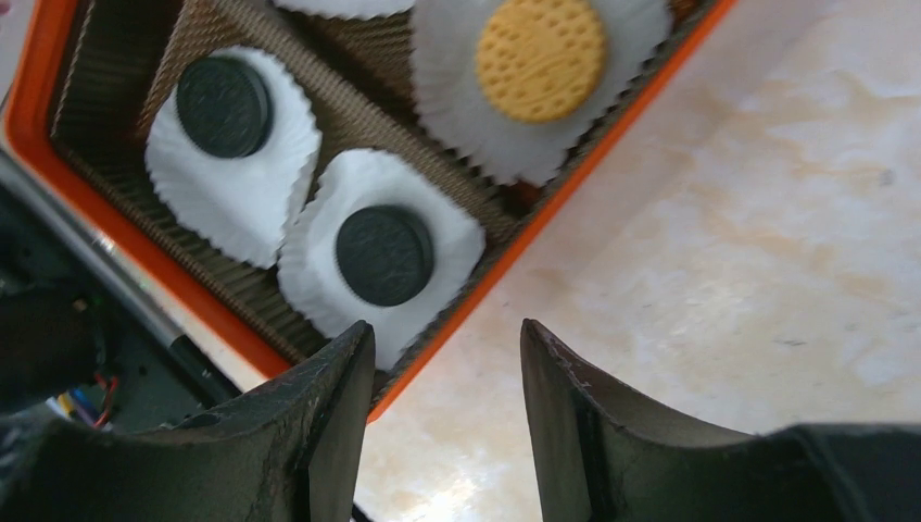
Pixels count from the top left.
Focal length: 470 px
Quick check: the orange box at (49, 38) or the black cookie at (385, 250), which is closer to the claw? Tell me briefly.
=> The black cookie, it's closer.
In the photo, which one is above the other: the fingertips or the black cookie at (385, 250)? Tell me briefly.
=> In the photo, the black cookie at (385, 250) is above the fingertips.
